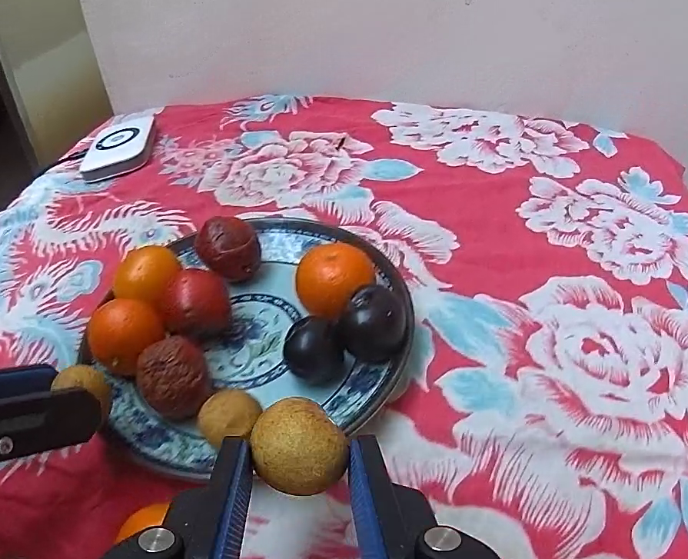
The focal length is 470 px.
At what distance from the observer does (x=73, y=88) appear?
4.307ft

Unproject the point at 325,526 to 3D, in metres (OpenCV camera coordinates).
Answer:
(-0.005, 0.082, 0.142)

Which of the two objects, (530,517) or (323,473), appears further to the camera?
(530,517)

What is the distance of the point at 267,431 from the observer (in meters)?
0.11

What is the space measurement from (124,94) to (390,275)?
0.40 metres

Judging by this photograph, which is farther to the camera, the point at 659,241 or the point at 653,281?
the point at 659,241

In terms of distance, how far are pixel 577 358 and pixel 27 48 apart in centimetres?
160.5

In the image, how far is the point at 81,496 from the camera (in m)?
0.15

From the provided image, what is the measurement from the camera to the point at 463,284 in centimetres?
22.8

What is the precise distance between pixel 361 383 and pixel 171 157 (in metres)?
0.28

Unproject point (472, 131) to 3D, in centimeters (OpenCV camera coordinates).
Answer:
(10.5, -12.1, 36.4)

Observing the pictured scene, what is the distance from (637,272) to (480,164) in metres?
0.14

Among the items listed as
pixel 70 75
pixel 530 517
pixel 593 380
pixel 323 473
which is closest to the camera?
pixel 323 473

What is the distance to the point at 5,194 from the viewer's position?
5.023 ft

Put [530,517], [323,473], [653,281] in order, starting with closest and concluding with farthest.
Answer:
1. [323,473]
2. [530,517]
3. [653,281]

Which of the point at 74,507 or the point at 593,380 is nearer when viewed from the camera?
the point at 74,507

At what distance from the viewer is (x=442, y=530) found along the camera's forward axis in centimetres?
7.7

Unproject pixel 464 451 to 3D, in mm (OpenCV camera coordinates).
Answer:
(45, 61, 160)

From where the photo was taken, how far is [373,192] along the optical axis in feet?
0.97

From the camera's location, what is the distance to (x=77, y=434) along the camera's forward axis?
0.12 m

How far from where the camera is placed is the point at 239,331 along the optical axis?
0.21 metres

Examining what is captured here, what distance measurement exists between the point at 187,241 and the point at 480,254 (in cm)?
15.6

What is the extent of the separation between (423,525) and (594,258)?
0.21m
